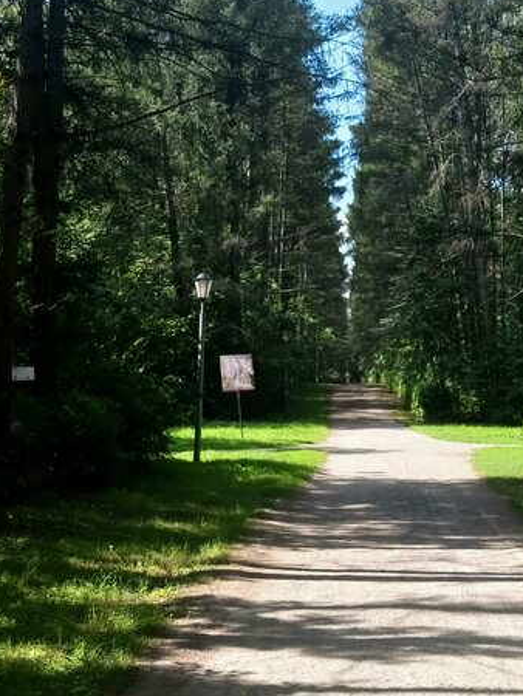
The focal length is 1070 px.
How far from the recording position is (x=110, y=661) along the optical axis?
265 inches

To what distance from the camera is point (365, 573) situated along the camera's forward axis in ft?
32.2

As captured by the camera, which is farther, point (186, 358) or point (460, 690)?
point (186, 358)

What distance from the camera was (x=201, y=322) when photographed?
746 inches

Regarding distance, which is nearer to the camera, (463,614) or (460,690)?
(460,690)

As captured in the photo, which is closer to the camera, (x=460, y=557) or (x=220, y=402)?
(x=460, y=557)

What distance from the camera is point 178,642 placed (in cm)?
739

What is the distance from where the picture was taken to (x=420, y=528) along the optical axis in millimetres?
12663

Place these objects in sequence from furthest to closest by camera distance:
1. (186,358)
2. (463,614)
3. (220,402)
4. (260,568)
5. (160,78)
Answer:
(220,402) → (186,358) → (160,78) → (260,568) → (463,614)

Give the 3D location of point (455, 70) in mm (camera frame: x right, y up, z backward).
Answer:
(4490, 6430, -24224)

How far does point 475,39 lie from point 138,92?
11380 mm

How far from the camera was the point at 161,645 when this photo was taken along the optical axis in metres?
7.30

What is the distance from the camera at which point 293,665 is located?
6663mm

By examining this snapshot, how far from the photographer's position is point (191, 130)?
31661mm

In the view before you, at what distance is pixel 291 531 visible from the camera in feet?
41.5

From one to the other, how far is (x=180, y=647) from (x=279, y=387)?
1339 inches

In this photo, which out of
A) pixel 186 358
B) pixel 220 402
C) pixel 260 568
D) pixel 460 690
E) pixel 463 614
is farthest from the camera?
pixel 220 402

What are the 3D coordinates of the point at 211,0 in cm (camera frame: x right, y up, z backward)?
(-141, 985, -3017)

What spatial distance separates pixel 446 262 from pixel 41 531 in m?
6.55

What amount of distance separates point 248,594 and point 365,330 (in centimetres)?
5361

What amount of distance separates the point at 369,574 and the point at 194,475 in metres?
8.06

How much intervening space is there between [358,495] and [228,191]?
2088cm

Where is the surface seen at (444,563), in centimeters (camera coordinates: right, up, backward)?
(175, -204, -1019)
